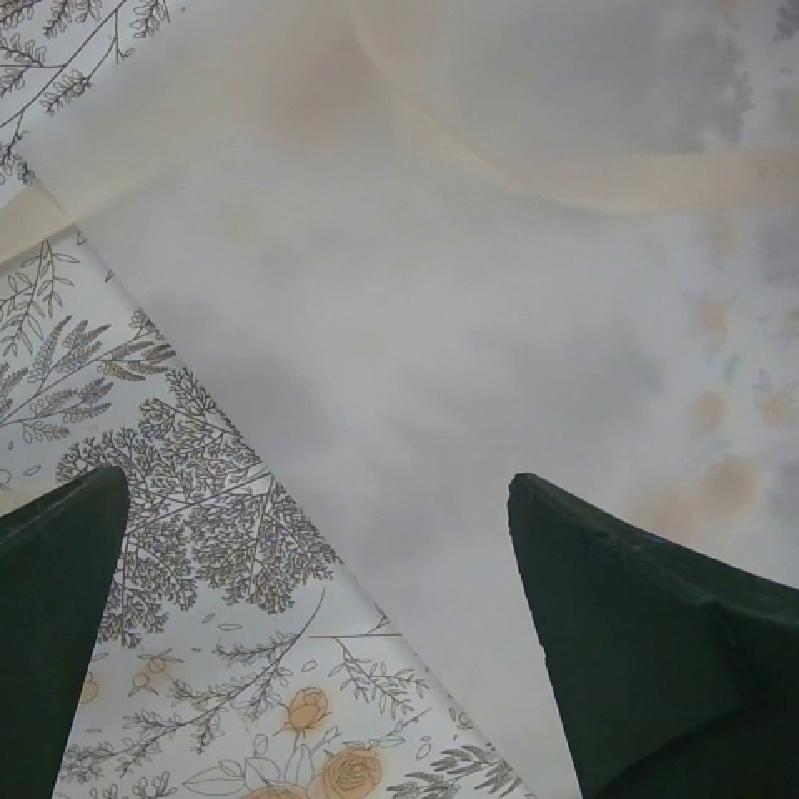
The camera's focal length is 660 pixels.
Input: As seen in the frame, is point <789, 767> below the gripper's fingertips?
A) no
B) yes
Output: B)
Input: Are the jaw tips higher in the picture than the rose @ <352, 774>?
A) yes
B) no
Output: A)
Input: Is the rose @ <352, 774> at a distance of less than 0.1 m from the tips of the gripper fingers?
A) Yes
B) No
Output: B)
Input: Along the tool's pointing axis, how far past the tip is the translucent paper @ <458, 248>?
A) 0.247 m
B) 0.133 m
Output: B)
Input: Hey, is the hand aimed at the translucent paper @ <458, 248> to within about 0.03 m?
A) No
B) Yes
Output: A)
